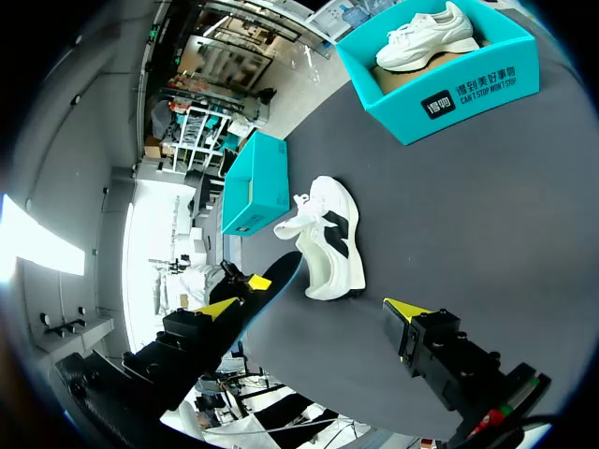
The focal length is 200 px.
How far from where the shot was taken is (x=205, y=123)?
2783 millimetres

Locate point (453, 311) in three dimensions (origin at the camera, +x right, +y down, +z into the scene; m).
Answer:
(0.236, 0.137, 0.246)

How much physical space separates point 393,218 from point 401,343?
32.2cm

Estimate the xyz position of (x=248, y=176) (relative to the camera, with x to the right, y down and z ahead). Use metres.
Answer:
(-0.321, -0.273, 0.927)

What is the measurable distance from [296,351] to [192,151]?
462.0 centimetres

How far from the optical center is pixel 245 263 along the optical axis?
0.924 m

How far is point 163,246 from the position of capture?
3.311 m

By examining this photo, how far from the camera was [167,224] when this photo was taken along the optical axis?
3.507 meters

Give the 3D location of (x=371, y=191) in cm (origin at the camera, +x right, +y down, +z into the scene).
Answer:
(12.8, -8.5, 40.9)

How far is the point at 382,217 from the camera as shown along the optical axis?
0.383 metres

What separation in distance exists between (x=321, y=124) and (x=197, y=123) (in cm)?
338.3

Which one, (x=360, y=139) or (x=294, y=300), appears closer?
(x=360, y=139)

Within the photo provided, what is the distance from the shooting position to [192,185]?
13.077ft

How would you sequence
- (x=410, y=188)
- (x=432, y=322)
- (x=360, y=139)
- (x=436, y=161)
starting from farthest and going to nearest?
(x=360, y=139), (x=410, y=188), (x=436, y=161), (x=432, y=322)

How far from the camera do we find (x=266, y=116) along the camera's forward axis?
2.932 meters

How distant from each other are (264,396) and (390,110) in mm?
3552

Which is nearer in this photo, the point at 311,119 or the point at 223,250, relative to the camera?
the point at 311,119

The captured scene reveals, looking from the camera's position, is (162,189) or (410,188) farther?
(162,189)

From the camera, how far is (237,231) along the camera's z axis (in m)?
0.815

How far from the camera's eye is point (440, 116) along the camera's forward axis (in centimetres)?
24.6

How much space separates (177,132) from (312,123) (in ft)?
12.066

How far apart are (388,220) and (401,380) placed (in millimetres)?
341

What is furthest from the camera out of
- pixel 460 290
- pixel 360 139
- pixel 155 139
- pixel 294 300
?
pixel 155 139
